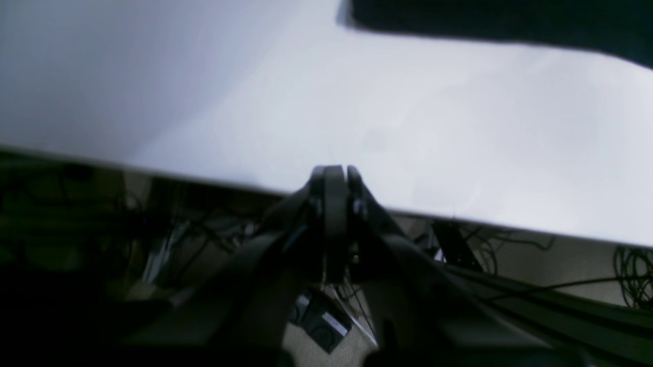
Question: Is the spot at pixel 381,47 more than 70 mm from where the picture was taken? (yes/no)
Answer: Yes

Question: What's the camera depth reading for the spot at pixel 609,74? Give it in millimeters. Number only.
Answer: 164

Question: Given 300 mm, is the spot at pixel 360,65 nearer the camera than that? (yes/no)
Answer: Yes

Question: Checking: how far is the spot at pixel 398,128 from my camera right now? Give it in millimeters. Number only.
Answer: 169

Question: Quick one: depth of the spot at pixel 344,51? Give it in millimeters. Number only.
Answer: 177

